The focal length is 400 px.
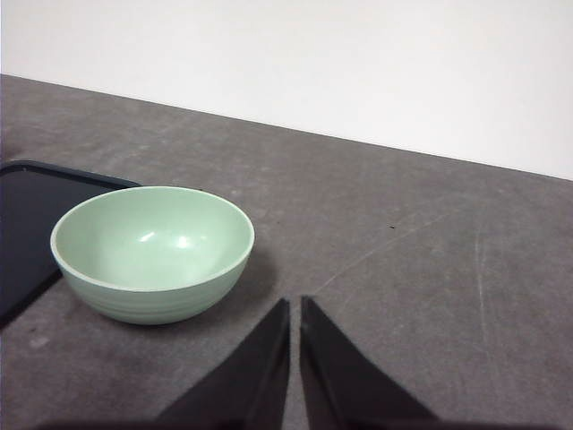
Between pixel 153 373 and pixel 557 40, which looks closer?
pixel 153 373

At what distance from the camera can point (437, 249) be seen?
1.432 ft

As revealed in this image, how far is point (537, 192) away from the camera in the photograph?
0.633 metres

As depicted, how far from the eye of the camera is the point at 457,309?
0.352 meters

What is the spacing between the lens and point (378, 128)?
0.699 meters

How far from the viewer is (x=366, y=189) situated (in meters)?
0.545

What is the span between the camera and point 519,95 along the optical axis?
0.642 m

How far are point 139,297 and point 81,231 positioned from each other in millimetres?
97

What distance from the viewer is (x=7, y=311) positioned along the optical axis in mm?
270

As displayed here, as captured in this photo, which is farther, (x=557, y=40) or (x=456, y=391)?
(x=557, y=40)

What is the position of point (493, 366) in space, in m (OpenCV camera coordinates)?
(0.147, 0.113, 0.300)

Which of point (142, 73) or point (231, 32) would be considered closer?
point (231, 32)

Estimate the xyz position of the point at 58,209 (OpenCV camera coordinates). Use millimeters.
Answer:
(-226, -4, 390)

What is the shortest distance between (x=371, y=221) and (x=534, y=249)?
19.0 centimetres

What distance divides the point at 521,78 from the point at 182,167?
1.740 ft

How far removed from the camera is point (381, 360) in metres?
0.290

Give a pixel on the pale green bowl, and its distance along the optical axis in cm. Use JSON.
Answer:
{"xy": [153, 252], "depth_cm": 34.5}

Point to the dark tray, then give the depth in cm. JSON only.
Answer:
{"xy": [27, 216], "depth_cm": 37.2}

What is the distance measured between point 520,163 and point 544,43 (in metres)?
0.190
